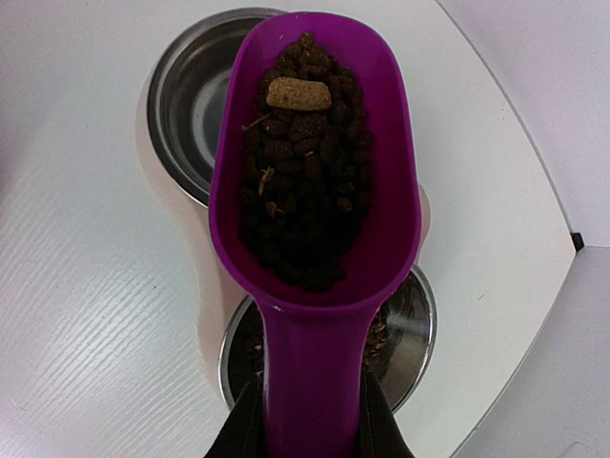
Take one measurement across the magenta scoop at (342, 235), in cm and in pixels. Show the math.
Physical size ≈ 5.5 cm
Edge pixels: (212, 235), (419, 235)
Size in pixels = 419 − 212 = 207 px
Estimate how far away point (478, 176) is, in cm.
29.4
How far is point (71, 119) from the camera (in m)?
0.185
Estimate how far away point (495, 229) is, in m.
0.302
